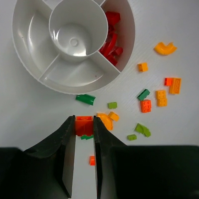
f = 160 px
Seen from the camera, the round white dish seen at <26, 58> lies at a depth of 20.7 cm.
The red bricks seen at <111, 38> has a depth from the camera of 24.2 cm.
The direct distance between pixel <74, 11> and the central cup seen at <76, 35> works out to 6.3 cm.
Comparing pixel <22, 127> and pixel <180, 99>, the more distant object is pixel <180, 99>.
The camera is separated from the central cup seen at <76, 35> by 25.8 cm.
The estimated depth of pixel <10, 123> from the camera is 27.9 cm.
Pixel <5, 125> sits 27.8 cm from the camera.
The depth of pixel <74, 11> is 19.6 cm.
